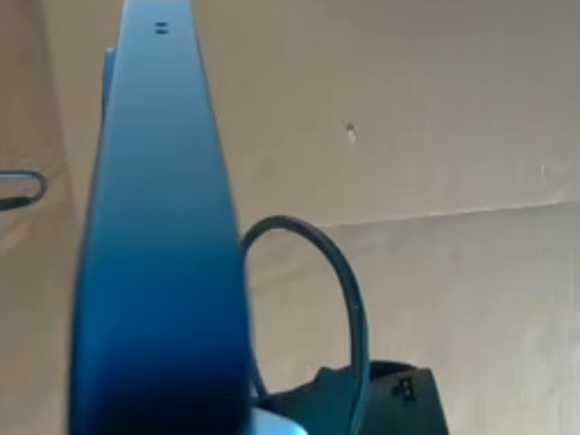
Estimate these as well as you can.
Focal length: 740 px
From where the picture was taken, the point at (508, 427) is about 38 inches away.
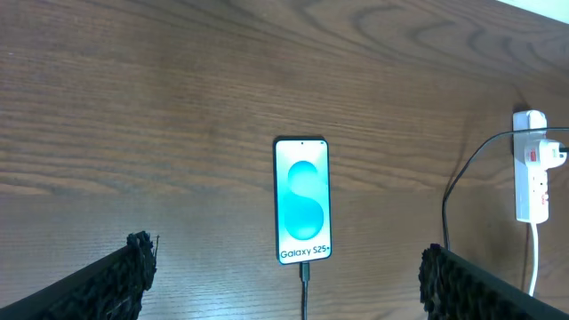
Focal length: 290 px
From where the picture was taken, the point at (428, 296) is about 4 inches away.
